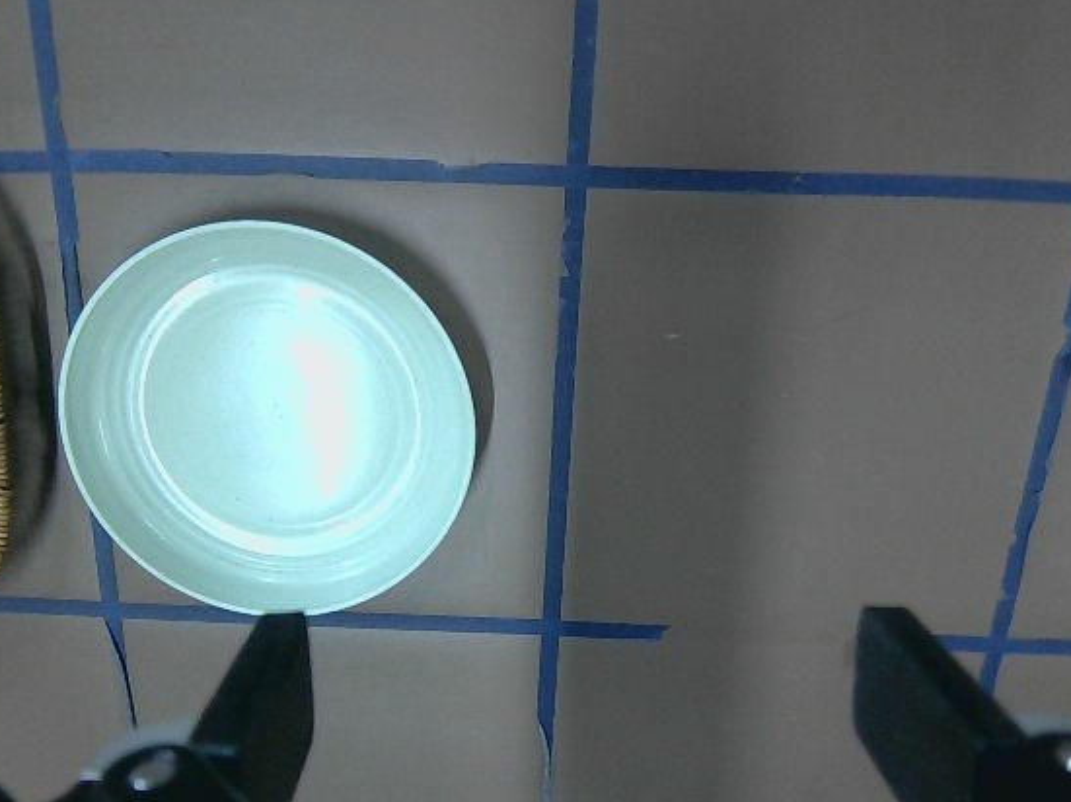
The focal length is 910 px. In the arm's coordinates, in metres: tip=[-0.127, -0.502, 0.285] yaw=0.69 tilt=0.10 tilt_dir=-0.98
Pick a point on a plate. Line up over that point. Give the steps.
Plate: at (269, 413)
Spot straight below the gripper: (558, 311)
Offset right in the picture ≈ -0.141 m
Offset up in the picture ≈ -0.047 m
Picture right, in the arm's axes = (cos(yaw), sin(yaw)) = (cos(0.69), sin(0.69)) = (0.771, 0.637)
Picture up, in the arm's axes = (-sin(yaw), cos(yaw)) = (-0.637, 0.771)
Move = offset right × picture right + offset up × picture up = -0.141 × (0.771, 0.637) + (-0.047) × (-0.637, 0.771) = (-0.079, -0.126) m
Target = tip + move = (-0.127, -0.502) + (-0.079, -0.126) = (-0.206, -0.628) m
Length of the move = √((-0.079)² + (-0.126)²) = 0.149 m
Lined up to begin with (within 0.02 m)? 0.149 ≥ 0.02, so no
